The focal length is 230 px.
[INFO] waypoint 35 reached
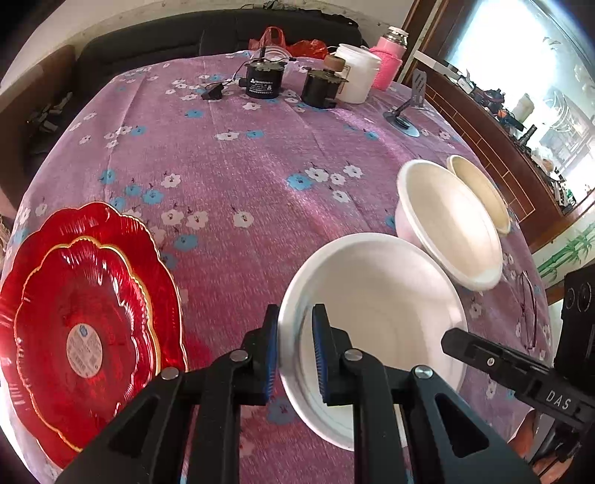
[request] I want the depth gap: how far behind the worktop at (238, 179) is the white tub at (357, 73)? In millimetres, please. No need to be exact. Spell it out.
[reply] eighty-six millimetres
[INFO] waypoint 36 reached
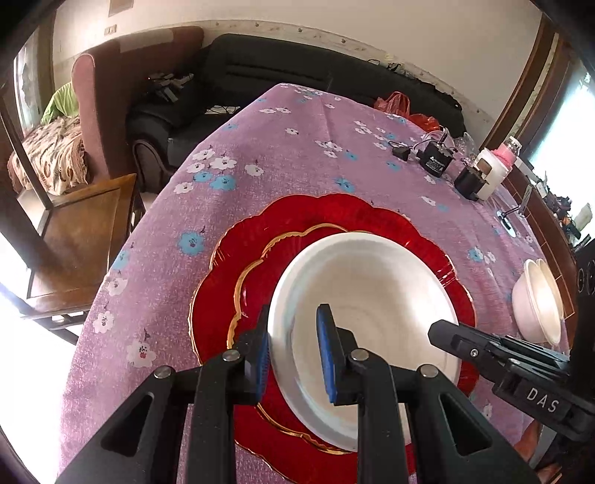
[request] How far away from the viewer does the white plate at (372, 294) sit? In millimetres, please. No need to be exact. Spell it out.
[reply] one hundred fifty-seven millimetres
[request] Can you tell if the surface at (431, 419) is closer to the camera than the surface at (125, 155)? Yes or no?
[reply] yes
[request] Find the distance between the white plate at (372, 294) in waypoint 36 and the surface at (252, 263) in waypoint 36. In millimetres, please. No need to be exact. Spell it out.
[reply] eighty-seven millimetres
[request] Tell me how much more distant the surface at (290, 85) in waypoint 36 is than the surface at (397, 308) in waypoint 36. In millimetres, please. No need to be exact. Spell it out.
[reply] three hundred thirty-five millimetres
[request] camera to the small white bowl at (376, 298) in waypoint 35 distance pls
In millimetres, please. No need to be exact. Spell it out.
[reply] one hundred fifty-five millimetres
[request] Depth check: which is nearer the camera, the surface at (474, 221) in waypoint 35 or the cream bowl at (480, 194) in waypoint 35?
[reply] the surface at (474, 221) in waypoint 35
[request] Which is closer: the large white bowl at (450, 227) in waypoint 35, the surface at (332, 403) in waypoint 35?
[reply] the surface at (332, 403) in waypoint 35
